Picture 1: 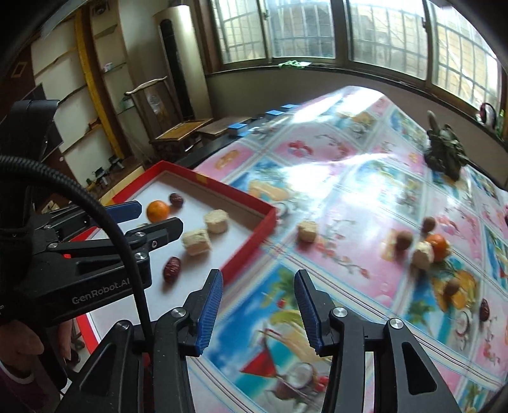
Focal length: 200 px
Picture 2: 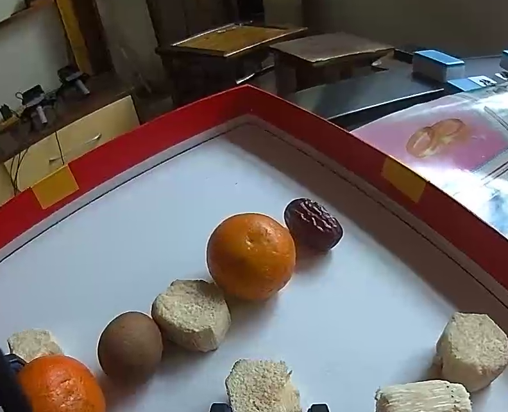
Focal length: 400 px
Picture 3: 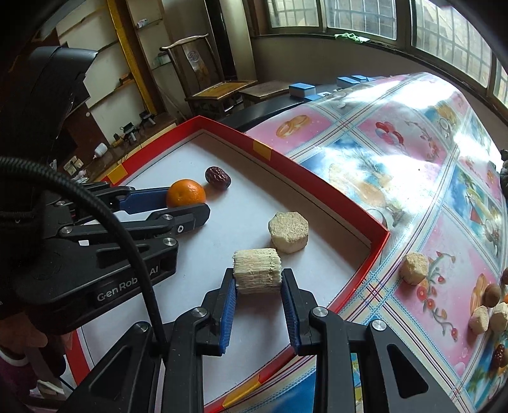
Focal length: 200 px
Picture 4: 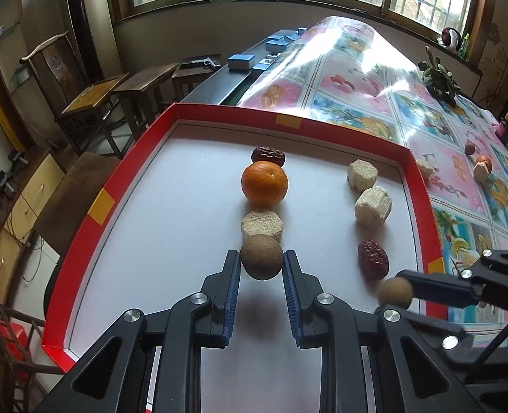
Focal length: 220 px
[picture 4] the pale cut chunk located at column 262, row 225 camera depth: 5.6 inches
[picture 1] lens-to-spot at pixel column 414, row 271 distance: 6.6 inches
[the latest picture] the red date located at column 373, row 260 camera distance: 5.1 inches
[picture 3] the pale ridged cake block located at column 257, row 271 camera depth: 4.4 inches
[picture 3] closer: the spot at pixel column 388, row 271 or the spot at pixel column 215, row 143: the spot at pixel column 388, row 271
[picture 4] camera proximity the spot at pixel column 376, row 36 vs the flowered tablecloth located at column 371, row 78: the flowered tablecloth located at column 371, row 78
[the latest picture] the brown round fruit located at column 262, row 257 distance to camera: 4.3 inches
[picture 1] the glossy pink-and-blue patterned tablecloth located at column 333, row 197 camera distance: 10.4 inches
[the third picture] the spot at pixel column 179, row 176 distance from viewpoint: 8.0 inches
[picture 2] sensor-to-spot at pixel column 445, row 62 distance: 12.3 inches
